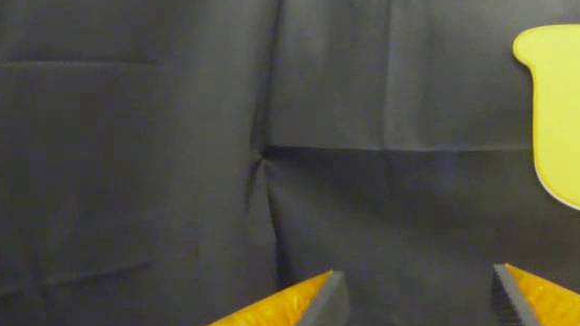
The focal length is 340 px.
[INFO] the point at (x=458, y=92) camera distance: 48.6 centimeters
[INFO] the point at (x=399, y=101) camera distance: 56.2 centimeters
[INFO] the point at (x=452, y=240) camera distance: 51.8 centimeters
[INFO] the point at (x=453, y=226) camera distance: 51.5 centimeters
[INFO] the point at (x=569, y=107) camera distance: 35.4 centimeters
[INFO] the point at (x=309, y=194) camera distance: 70.7 centimeters
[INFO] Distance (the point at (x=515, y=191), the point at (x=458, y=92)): 21.1 centimeters
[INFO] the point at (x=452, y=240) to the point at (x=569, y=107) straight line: 32.1 centimeters
